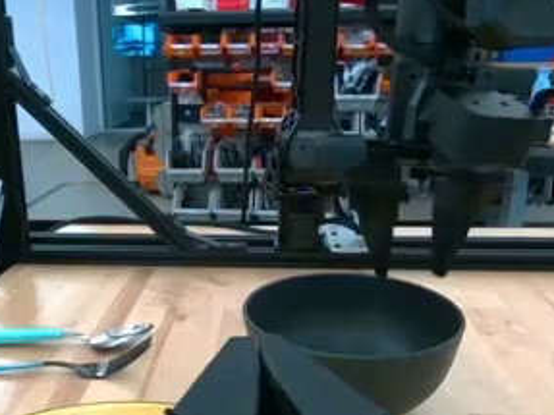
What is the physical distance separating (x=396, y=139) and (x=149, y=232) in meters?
0.466

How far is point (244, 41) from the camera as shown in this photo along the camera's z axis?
255.7 cm

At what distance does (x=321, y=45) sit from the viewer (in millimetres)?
661

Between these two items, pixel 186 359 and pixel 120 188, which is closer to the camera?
pixel 186 359

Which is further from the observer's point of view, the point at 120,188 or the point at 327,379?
the point at 120,188

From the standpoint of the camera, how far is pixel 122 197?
0.744 metres

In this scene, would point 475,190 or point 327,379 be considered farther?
point 475,190

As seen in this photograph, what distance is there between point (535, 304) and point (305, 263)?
245 mm

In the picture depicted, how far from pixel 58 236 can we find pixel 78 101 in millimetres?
4430

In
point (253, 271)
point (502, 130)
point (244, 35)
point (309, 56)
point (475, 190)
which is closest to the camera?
point (502, 130)

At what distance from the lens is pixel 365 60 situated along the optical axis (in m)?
2.681

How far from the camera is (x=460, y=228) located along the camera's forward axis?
451 mm

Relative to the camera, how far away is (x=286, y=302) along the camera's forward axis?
492 mm

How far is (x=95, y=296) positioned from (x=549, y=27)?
48.7 cm

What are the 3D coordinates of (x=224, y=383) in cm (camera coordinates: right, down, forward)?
(-0.7, 2.3, 8.1)

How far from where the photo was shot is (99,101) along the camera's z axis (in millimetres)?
4953

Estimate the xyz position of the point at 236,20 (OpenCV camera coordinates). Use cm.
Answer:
(-17.0, -73.6, 251.6)

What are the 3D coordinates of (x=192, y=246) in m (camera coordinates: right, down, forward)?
(-0.106, 0.048, 0.756)

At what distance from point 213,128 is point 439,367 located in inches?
88.97

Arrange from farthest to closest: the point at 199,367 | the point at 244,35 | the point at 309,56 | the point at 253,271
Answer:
the point at 244,35, the point at 253,271, the point at 309,56, the point at 199,367

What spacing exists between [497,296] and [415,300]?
0.223m

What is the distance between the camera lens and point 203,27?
8.431ft

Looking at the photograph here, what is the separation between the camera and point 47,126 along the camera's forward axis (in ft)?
2.339
